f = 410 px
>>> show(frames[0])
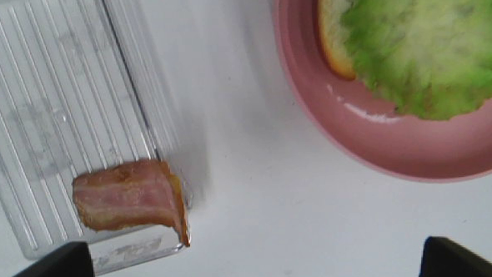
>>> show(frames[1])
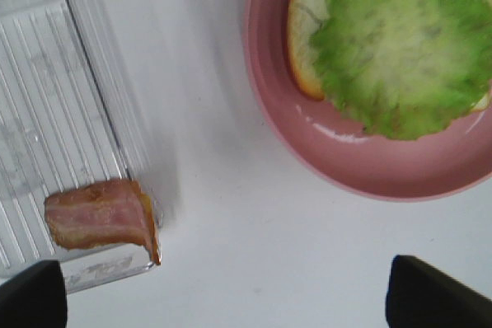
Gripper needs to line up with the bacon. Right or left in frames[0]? left
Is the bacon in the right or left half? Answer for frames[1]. left
